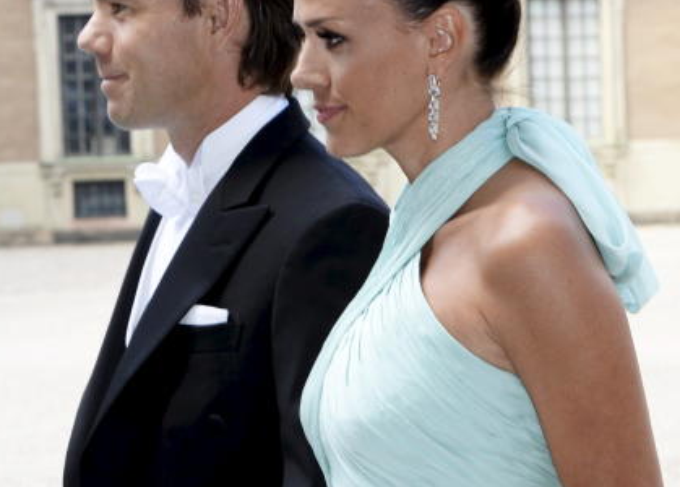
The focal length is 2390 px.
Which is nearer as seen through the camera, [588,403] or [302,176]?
[588,403]

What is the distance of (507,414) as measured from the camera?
2.14m

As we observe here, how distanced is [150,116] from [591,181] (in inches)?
25.7

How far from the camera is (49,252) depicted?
135ft

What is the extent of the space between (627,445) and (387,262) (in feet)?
1.06

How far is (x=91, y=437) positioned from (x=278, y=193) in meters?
0.33

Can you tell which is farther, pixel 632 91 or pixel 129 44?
pixel 632 91

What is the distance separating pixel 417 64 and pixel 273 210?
36 centimetres

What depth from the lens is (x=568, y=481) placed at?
2101mm

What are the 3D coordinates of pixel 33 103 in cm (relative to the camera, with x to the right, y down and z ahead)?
(-586, -268, 4595)

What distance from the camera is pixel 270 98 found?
2.69 metres

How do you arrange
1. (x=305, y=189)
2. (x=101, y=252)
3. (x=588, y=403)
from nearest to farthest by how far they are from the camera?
(x=588, y=403), (x=305, y=189), (x=101, y=252)

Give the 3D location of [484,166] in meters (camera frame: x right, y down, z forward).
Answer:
(0.13, -0.07, 2.23)

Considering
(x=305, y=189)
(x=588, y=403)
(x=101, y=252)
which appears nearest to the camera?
(x=588, y=403)

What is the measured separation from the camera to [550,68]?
46.6 metres

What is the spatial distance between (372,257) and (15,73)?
44.1m

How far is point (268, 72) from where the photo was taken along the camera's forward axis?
2.67 meters

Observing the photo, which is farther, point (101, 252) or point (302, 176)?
point (101, 252)

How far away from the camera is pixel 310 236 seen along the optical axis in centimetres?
249

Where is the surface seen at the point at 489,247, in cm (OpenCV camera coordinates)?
(13, 0, 212)

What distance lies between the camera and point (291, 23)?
8.81 feet

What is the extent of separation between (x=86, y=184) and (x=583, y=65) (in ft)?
32.2

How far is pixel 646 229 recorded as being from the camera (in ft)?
143
